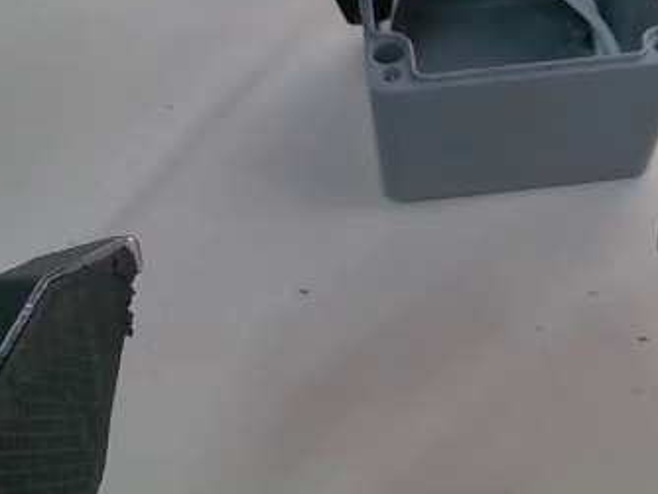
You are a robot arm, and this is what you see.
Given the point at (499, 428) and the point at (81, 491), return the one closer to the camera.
the point at (81, 491)

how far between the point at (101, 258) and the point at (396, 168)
10.9cm

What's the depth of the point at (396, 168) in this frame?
19.0cm

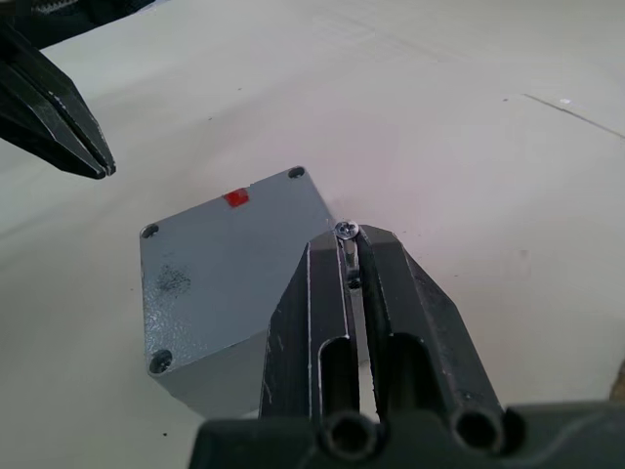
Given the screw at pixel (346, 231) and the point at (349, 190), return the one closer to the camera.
the screw at pixel (346, 231)

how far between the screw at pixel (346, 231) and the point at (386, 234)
1.1cm

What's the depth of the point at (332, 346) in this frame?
6.2cm

